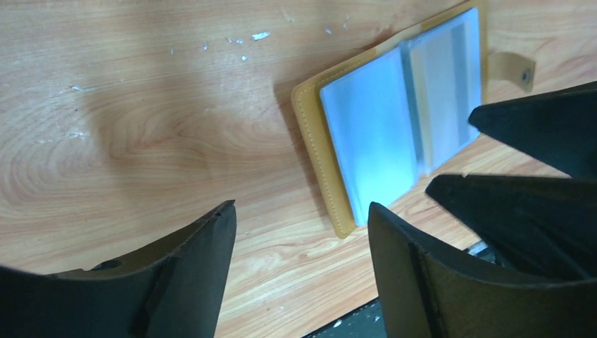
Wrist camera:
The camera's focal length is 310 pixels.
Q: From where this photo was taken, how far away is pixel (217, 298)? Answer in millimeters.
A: 119 mm
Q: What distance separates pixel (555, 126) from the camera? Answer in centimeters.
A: 15.1 cm
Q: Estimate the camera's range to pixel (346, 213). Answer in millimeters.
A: 193 mm
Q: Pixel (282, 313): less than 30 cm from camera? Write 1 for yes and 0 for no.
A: 1
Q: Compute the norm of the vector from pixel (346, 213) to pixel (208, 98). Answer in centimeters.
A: 10.6 cm
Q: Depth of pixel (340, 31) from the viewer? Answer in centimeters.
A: 16.4 cm
